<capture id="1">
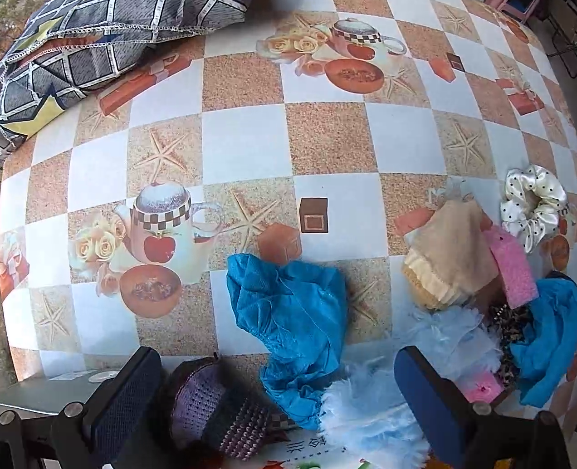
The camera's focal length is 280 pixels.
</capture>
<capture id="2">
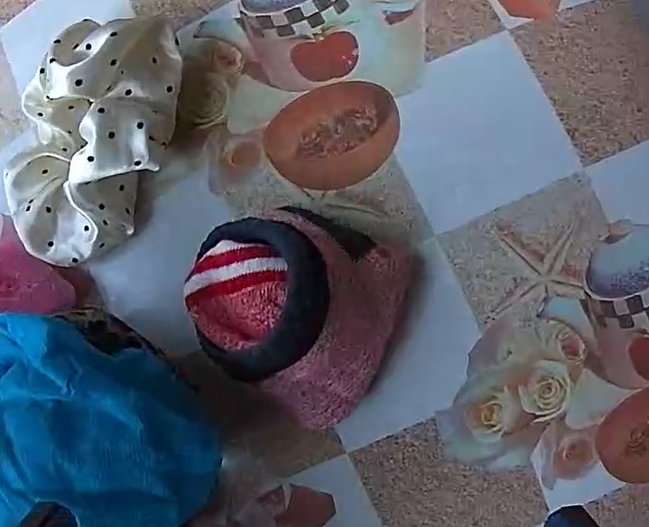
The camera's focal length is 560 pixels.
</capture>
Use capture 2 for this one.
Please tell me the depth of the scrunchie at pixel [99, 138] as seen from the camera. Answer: 18.0 cm
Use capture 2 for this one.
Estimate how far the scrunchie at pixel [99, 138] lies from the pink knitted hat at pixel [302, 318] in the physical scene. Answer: 9.5 cm
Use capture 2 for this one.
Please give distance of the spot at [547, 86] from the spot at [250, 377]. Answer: 15.9 cm
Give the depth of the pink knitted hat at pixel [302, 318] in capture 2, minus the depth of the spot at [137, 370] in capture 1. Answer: 8.5 cm
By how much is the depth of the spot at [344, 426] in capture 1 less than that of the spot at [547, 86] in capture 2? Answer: 8.9 cm
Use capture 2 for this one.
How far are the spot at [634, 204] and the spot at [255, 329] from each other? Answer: 15.4 cm
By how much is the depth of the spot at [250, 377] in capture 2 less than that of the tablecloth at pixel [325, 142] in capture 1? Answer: 2.8 cm
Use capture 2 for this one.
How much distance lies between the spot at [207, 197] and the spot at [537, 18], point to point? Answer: 15.4 cm
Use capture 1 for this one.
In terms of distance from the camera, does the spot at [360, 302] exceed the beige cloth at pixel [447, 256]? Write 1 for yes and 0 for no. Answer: 1
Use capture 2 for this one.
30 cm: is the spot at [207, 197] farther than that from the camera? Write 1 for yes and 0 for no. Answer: 0
